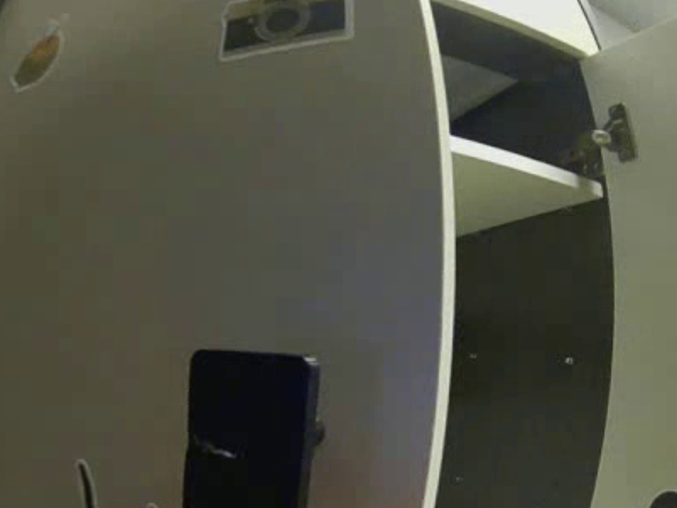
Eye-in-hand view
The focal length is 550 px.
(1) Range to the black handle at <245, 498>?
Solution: 9.2cm
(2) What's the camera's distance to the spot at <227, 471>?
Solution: 9.4cm
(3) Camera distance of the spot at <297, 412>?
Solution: 9.6cm
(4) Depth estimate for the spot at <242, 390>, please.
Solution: 9.7cm
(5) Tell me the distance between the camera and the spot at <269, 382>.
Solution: 9.8cm
